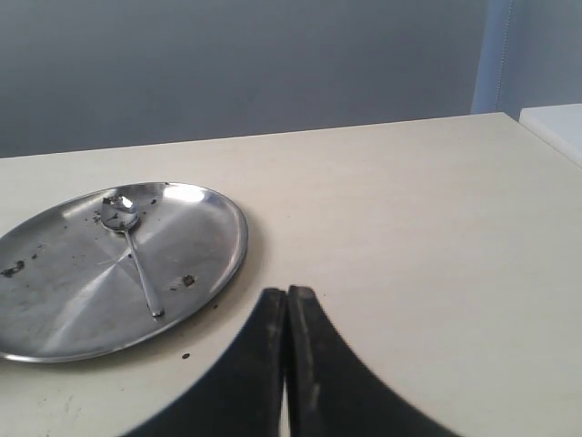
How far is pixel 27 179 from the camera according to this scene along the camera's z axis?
0.619 meters

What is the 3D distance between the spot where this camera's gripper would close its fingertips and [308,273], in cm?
29.4

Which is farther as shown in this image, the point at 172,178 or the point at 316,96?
the point at 316,96

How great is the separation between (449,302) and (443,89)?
2.347 ft

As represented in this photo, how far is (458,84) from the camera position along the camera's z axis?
97.0 centimetres

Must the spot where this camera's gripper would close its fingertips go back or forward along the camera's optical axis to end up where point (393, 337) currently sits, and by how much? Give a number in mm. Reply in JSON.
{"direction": "forward", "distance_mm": 222}

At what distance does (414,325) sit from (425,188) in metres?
0.212

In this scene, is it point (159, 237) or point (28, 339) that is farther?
point (159, 237)

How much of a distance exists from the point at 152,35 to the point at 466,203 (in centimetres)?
68.6

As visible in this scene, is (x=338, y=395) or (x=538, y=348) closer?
(x=338, y=395)

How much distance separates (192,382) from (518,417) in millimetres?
216

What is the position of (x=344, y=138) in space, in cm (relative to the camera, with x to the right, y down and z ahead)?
(8.0, -9.0, 65.8)

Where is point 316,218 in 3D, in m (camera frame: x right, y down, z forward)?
(0.029, 0.019, 0.488)

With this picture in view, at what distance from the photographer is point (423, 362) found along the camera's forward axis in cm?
32.1

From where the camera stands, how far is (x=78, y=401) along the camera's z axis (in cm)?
31.8

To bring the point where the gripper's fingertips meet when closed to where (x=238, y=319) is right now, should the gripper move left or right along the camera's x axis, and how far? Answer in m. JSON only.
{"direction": "left", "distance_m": 0.042}

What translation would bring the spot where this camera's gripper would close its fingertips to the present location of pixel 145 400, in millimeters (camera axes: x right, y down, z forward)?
(-99, 107, 194)

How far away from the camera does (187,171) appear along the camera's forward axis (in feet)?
1.981

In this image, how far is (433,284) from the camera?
15.26 inches

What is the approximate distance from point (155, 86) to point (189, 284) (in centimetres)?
63.6

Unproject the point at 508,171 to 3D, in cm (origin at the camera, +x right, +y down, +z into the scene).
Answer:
(26.3, -3.4, 54.2)

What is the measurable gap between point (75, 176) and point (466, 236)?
0.502 meters

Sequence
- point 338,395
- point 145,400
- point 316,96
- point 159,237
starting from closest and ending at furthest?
point 338,395, point 145,400, point 159,237, point 316,96

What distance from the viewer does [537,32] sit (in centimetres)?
83.0

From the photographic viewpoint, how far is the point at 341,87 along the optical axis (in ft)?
3.141

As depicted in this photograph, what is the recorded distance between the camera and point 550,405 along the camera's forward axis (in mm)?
286

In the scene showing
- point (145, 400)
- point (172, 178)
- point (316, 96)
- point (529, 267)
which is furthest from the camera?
point (316, 96)
